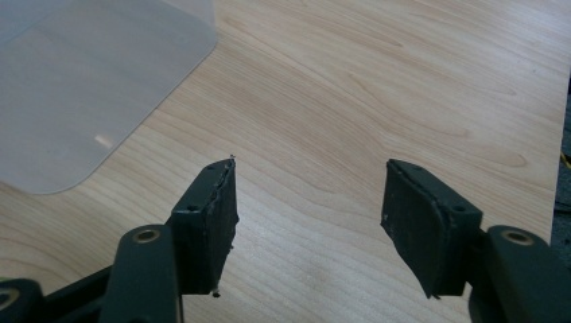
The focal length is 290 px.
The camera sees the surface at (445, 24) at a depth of 26.8 cm.
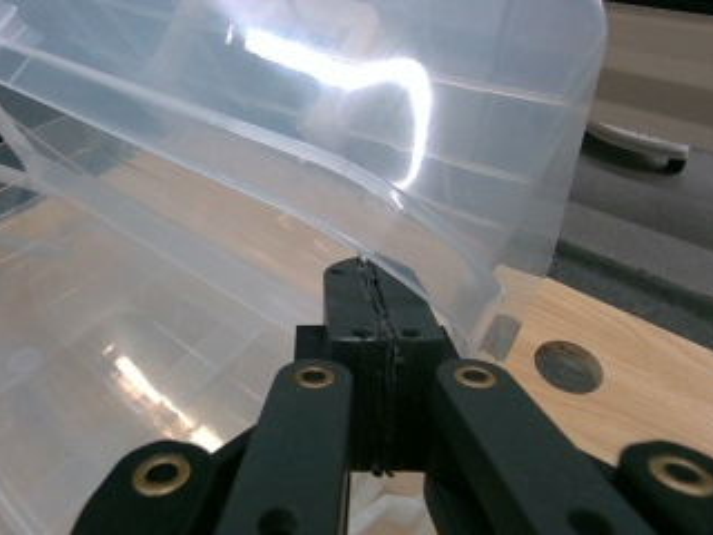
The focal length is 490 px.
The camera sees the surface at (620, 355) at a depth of 39.3 cm.
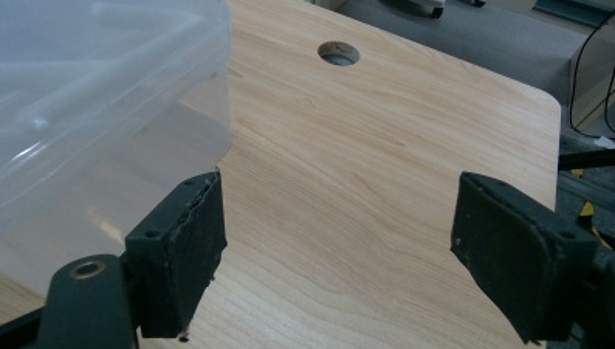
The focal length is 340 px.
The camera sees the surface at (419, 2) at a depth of 168.5 cm.
